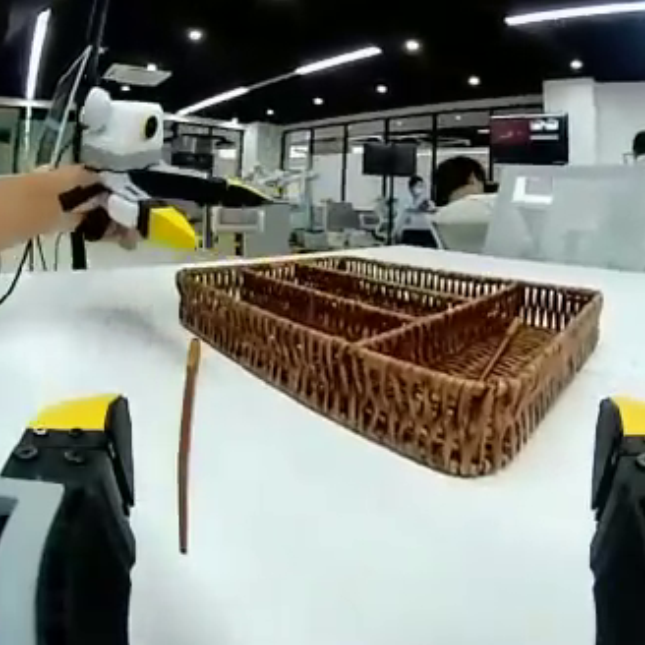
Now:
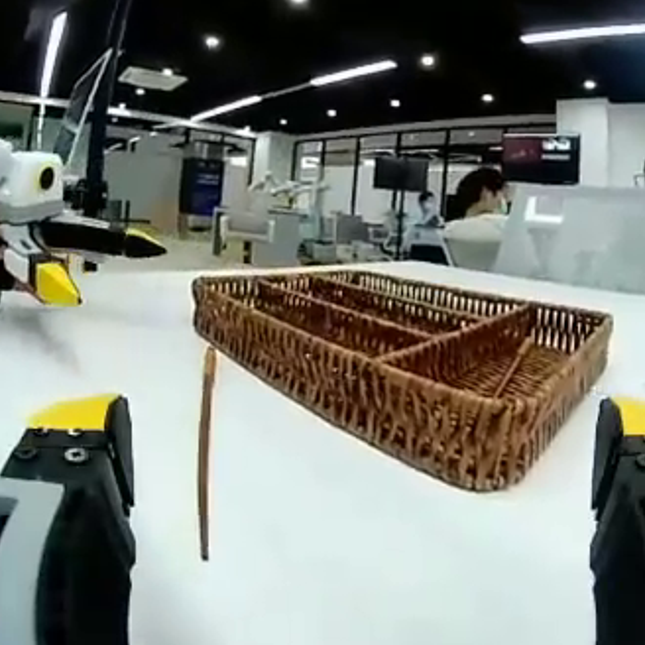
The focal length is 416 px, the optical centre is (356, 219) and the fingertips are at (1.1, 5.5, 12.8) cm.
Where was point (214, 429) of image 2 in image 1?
[196, 421]
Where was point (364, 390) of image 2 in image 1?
[345, 375]
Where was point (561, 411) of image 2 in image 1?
[549, 392]
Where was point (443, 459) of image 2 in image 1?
[427, 443]
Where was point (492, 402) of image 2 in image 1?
[475, 384]
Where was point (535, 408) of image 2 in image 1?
[519, 389]
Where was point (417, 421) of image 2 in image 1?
[399, 406]
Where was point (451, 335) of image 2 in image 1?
[434, 317]
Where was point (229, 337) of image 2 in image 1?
[212, 327]
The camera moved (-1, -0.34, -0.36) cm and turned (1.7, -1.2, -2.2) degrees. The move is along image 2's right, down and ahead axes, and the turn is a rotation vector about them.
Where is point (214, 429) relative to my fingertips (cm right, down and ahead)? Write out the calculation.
Match in image 1: (196, 421)
Lens distortion: too large to triangulate
Estimated depth ≈ 22.1 cm
Right of the camera ≈ -8.8 cm
Down from the camera ≈ 12.9 cm
Offset = (right, down, depth) - fingertips = (-8.8, 12.9, 22.1) - (1.1, 5.5, 12.8) = (-9.9, 7.4, 9.3) cm
Would closing now pinch that exact spot? no
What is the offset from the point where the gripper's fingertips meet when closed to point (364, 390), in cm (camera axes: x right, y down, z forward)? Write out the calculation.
Match in image 1: (345, 375)
Lens distortion: too large to triangulate
Estimated depth ≈ 22.7 cm
Right of the camera ≈ 0.5 cm
Down from the camera ≈ 10.0 cm
Offset = (right, down, depth) - fingertips = (0.5, 10.0, 22.7) - (1.1, 5.5, 12.8) = (-0.6, 4.5, 9.9) cm
Would closing now pinch that exact spot? no
